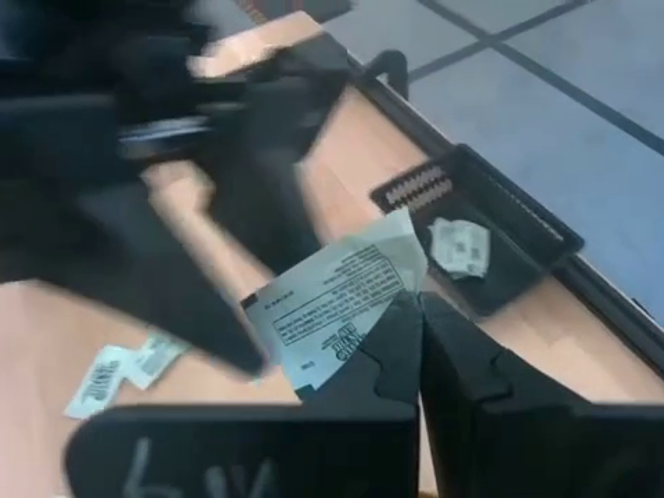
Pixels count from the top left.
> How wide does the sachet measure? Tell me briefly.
5.7cm, roughly.
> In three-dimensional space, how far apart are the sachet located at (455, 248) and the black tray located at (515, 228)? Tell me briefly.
Estimated: 6.0cm.
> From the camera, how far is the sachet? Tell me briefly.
I'd say 41.2cm.
